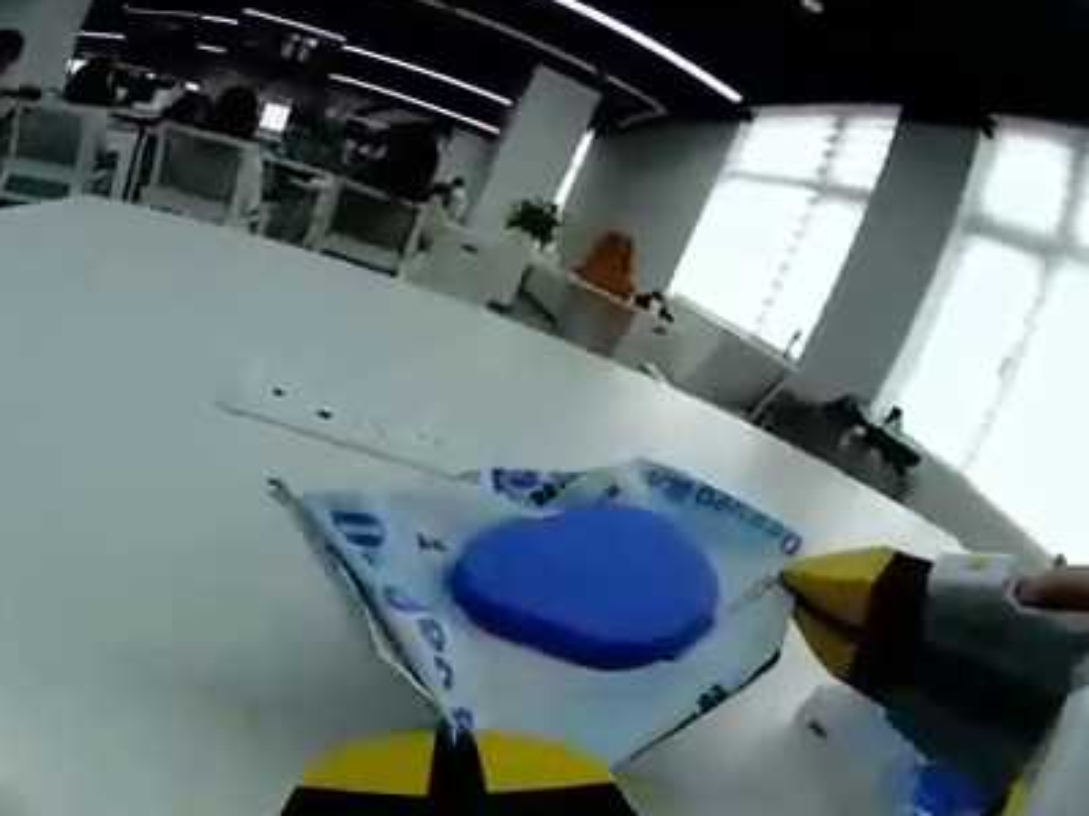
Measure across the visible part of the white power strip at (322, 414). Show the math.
Actual span ≈ 16.5 cm
Endpoints: (235, 387), (470, 461)
Span in the image = sqrt((470 - 235)^2 + (461 - 387)^2) = 246 px
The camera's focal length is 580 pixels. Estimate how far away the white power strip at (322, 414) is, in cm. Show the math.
Distance = focal length * actual span / span in the image = 580 * 16.5 / 246 = 38.9 cm
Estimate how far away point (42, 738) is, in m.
0.12
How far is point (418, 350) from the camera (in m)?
0.59
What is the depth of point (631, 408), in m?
0.75
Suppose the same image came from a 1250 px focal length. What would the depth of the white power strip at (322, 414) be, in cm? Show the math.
Distance = focal length * actual span / span in the image = 1250 * 16.5 / 246 = 83.8 cm
